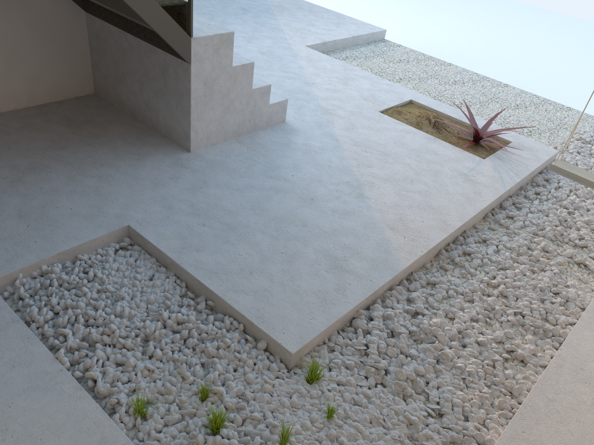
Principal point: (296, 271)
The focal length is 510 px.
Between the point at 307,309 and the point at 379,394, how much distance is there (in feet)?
1.70

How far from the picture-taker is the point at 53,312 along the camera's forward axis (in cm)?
231

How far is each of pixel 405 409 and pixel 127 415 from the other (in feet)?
3.66

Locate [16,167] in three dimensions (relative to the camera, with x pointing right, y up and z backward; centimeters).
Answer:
(-165, 61, -300)

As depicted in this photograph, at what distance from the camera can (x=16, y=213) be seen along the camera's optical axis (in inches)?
105

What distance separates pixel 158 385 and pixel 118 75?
2.51 meters

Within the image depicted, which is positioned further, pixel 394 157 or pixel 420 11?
pixel 420 11

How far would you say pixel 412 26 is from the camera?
397 inches

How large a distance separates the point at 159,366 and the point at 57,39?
8.71 feet

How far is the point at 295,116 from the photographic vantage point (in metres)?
4.12

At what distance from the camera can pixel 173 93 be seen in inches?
129

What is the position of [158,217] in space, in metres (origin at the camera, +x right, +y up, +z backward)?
(-0.76, 0.29, -2.81)

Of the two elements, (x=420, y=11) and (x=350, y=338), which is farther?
(x=420, y=11)

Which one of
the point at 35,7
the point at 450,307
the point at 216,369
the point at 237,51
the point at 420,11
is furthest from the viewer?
the point at 420,11

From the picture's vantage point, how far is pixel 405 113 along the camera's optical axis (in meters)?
4.46

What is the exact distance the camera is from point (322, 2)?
1067 cm

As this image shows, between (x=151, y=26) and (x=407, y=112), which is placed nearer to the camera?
(x=151, y=26)

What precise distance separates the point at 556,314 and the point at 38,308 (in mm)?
2613

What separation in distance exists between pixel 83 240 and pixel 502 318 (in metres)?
2.19

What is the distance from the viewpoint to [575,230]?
351cm

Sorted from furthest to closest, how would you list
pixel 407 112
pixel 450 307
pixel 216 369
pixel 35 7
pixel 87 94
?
pixel 407 112 → pixel 87 94 → pixel 35 7 → pixel 450 307 → pixel 216 369

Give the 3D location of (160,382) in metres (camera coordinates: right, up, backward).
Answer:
(-0.55, -0.45, -2.08)

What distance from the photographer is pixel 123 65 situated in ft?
11.6
